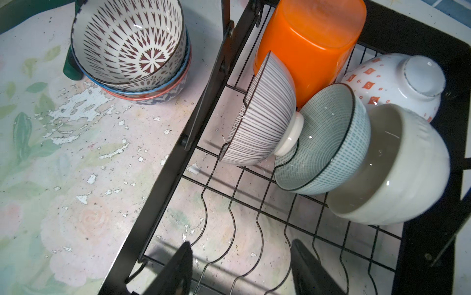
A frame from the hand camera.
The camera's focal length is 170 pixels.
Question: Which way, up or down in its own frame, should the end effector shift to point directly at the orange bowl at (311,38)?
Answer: up

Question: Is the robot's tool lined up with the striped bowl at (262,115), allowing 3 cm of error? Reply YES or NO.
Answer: NO

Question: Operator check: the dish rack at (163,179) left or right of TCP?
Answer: left

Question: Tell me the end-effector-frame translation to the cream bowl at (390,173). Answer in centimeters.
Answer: 11.2 right, 2.1 up, 4.1 forward

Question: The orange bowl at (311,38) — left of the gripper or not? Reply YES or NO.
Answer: NO

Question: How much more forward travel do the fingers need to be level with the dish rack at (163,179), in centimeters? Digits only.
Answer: 7.4

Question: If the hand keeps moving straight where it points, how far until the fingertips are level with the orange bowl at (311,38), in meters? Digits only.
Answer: 0.123

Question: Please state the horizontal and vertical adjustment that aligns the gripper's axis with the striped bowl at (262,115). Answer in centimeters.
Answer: 2.0 right, 5.6 up

